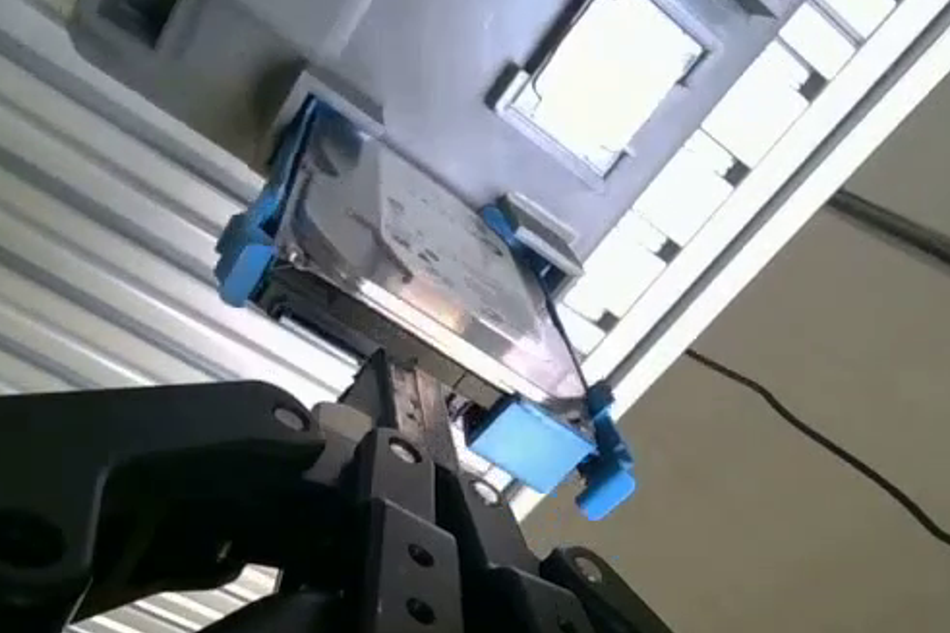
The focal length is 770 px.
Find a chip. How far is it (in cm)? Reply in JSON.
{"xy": [606, 66], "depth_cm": 27.1}
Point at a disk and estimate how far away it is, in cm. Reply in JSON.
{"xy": [411, 258], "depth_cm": 20.4}
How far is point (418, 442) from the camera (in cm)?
13.4
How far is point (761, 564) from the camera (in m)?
1.456
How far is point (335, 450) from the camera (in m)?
0.123
